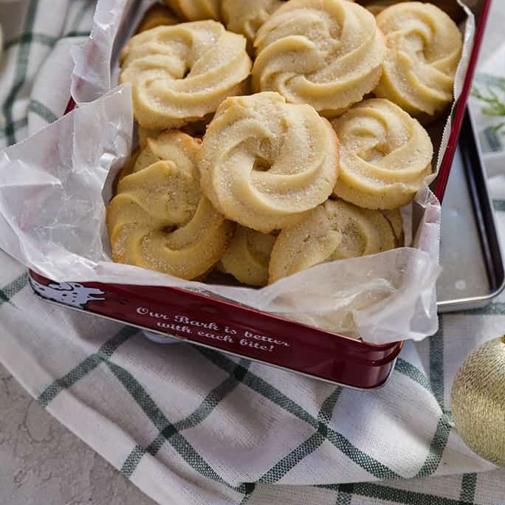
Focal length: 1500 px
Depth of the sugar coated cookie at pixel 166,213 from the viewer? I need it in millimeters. About 579 mm.
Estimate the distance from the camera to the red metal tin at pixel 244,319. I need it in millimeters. About 558 mm.
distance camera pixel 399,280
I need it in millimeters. About 558 mm.
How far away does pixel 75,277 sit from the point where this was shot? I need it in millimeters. About 560 mm.
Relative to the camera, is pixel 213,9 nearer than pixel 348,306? Nope.
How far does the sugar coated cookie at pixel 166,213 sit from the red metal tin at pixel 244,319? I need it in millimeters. About 53 mm.
